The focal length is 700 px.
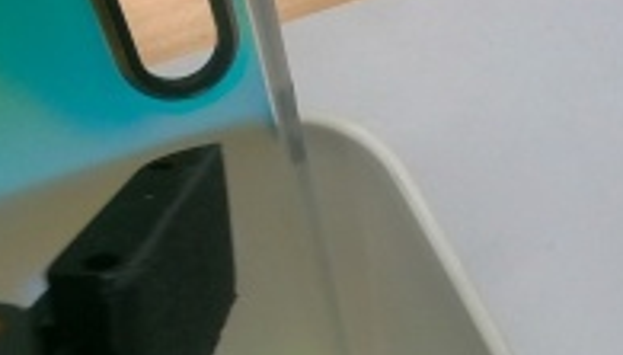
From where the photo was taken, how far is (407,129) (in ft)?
0.786

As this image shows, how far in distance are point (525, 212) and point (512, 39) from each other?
75mm

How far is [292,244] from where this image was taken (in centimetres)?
14.2

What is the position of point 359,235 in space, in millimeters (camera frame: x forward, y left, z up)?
(137, -10, -11)

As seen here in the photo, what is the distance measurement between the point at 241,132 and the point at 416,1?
171mm

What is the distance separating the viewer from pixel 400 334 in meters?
0.142

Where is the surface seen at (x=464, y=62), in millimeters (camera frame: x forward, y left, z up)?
(255, -57, 42)

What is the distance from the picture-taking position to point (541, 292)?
0.678ft

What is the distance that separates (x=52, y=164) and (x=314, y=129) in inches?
1.67

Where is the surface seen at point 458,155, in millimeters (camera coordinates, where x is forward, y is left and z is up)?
(234, -50, 7)

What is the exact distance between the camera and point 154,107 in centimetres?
10.8

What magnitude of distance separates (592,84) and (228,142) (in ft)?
0.589

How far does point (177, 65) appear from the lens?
10.19 inches

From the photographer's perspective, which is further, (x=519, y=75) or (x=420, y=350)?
(x=519, y=75)

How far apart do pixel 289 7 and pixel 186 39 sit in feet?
0.150

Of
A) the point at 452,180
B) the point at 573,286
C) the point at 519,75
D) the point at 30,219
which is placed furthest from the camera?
the point at 519,75

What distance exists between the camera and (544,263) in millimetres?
212

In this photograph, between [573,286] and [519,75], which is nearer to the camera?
[573,286]

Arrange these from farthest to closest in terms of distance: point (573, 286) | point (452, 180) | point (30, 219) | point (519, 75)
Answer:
point (519, 75) > point (452, 180) > point (573, 286) > point (30, 219)

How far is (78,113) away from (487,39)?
18.6cm

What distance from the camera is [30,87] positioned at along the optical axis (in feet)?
0.352

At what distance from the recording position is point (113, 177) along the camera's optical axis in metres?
0.113
